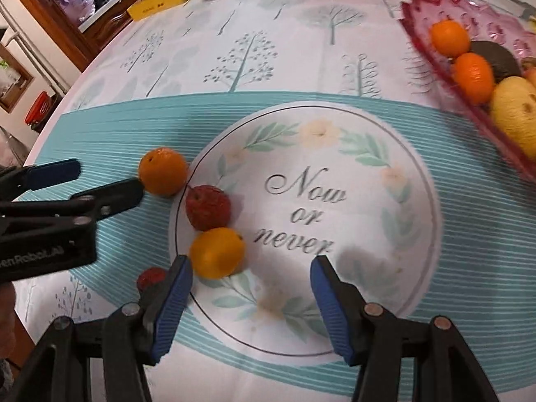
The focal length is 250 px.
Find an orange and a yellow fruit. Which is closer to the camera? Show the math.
Orange: at (162, 168), depth ≈ 18.3 cm
Yellow fruit: at (217, 251), depth ≈ 14.7 cm
Compare the depths: 14.7 < 18.3
Closer to the camera: yellow fruit
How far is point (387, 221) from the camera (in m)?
0.149
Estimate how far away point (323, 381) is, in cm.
11.8
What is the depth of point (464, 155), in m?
0.147
